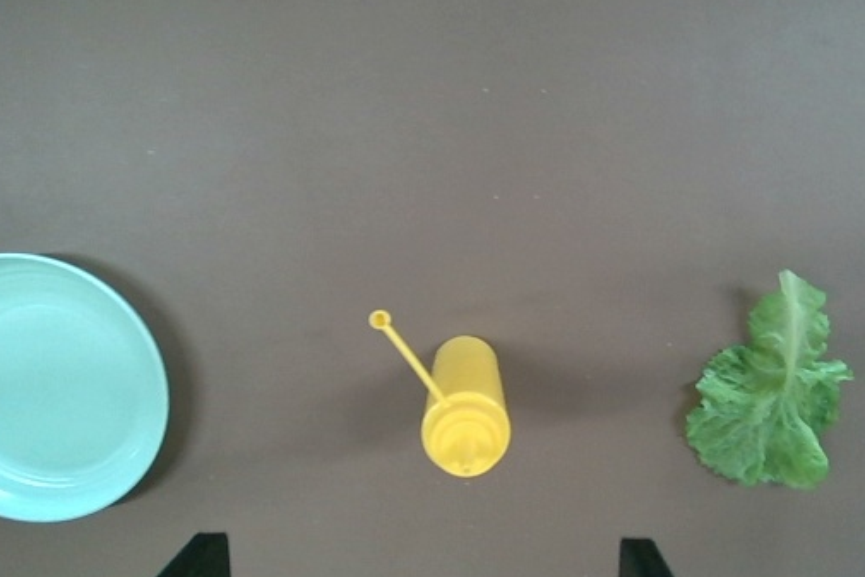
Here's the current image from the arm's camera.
Question: To turn away from the lettuce leaf, should the wrist camera pan left or right?
Answer: left

Question: Which one, the lettuce leaf or the yellow squeeze bottle @ (x=465, y=423), is not the leftmost of the two?
Answer: the lettuce leaf

Question: Swinging the camera right or left: which one points it more at the mint green plate @ (x=47, y=401)?
Answer: left

